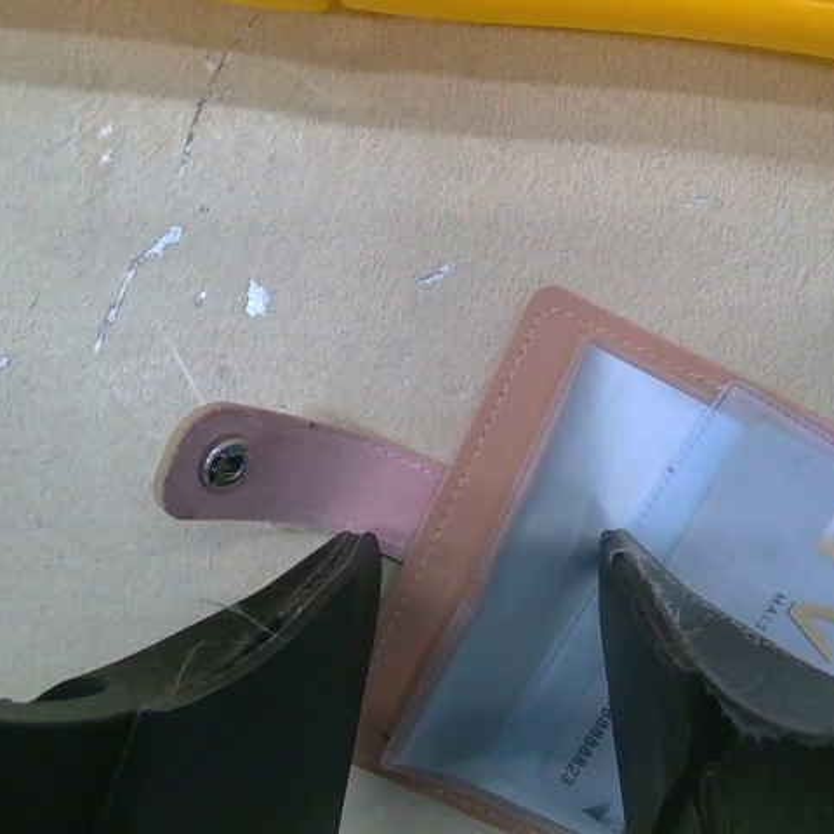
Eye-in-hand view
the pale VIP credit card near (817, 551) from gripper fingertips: 68 mm.
